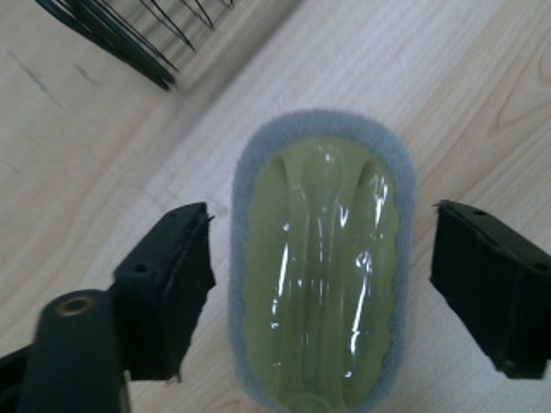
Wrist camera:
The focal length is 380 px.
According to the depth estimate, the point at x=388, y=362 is 7.2 inches from the camera.
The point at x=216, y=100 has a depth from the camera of 7.6 inches.
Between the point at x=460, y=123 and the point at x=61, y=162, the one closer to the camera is the point at x=460, y=123.
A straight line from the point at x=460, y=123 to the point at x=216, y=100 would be 4.8 inches long.
